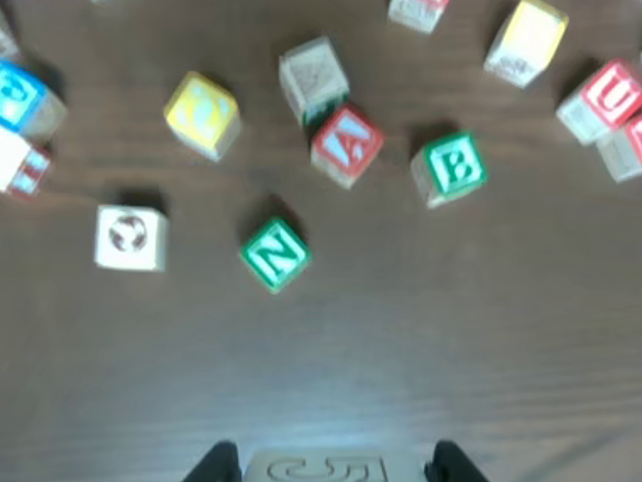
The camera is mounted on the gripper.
> Jaw opening for the red-faced cube at (348, 139)?
1.3 inches
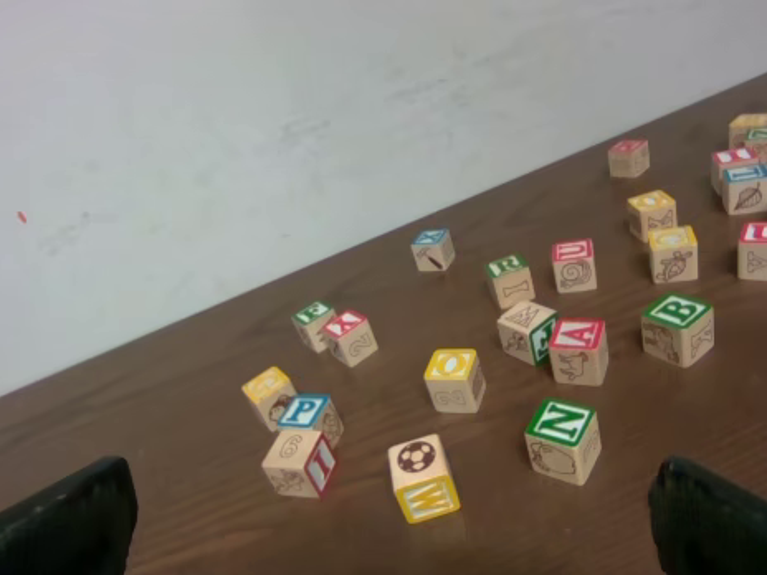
> Jaw opening for the green-bordered cube at (561, 435)?
1.6 inches
